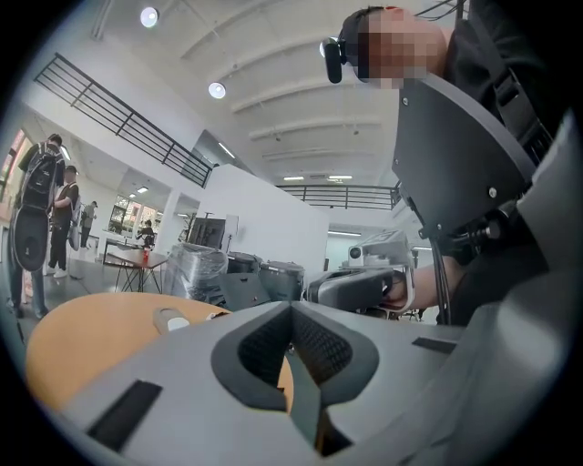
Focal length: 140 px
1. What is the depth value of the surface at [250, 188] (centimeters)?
434.8 centimeters
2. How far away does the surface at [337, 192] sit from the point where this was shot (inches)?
227.0 inches
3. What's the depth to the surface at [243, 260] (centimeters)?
255.8 centimeters
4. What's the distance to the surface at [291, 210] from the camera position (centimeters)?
368.5 centimeters
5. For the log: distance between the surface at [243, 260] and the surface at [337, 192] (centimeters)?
492.4 centimeters
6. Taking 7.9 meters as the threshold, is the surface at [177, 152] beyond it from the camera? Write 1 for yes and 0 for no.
0
